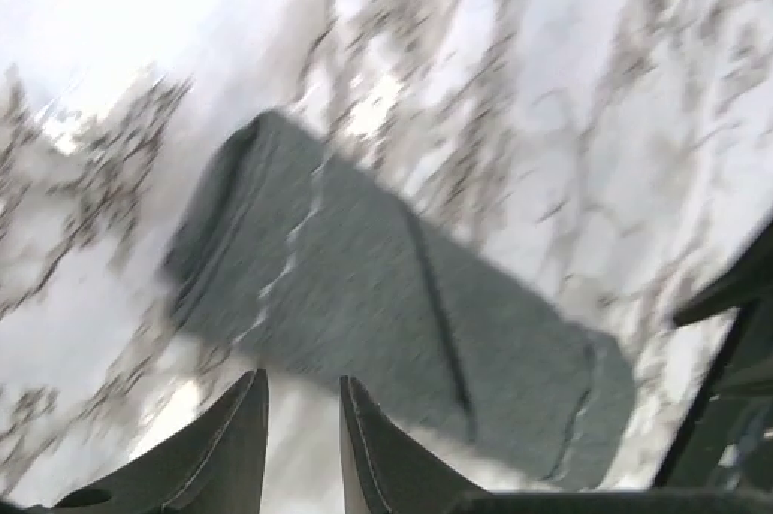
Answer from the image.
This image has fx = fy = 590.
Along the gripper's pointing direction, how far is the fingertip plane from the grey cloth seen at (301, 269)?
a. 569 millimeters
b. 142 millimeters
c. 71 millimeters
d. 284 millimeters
c.
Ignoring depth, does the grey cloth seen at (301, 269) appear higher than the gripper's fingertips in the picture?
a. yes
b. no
a.
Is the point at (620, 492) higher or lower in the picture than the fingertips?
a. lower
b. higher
a.
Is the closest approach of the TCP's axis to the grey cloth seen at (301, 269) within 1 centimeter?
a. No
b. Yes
a.
